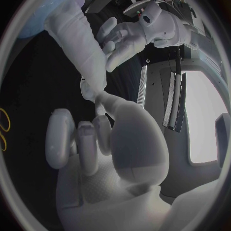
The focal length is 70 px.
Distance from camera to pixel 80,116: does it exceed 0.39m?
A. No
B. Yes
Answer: B
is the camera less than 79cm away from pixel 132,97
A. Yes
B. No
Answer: B
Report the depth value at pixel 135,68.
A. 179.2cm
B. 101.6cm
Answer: A
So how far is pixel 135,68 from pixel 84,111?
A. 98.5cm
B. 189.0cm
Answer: B
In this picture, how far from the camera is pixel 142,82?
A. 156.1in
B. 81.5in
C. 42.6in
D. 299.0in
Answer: B
